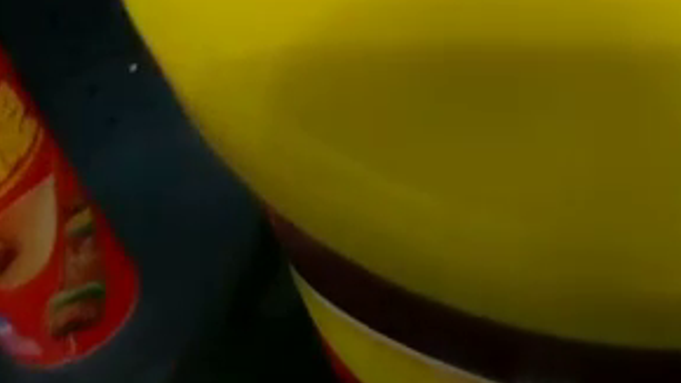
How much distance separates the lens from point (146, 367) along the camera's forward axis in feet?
1.163

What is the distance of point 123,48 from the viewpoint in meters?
0.424

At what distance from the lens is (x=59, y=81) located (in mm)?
419

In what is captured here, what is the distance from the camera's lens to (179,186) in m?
0.420

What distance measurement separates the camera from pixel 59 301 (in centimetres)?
33.4

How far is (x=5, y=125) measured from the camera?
0.933 ft

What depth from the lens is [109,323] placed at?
0.362 m

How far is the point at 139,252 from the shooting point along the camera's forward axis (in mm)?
395

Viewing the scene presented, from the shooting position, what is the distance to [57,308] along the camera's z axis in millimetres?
335
